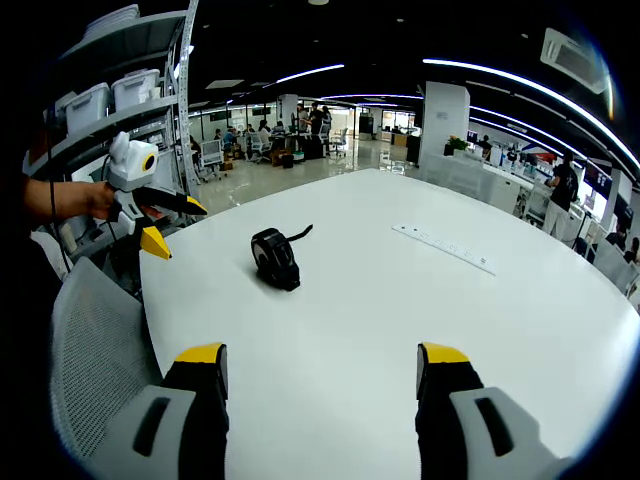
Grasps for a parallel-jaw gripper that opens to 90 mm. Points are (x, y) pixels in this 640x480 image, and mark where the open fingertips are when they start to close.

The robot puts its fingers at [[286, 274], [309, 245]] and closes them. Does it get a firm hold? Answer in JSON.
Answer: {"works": false, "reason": "misses"}

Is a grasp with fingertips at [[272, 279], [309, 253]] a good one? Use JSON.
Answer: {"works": false, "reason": "misses"}

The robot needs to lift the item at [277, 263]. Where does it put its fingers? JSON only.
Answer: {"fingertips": [[253, 261], [292, 241]]}

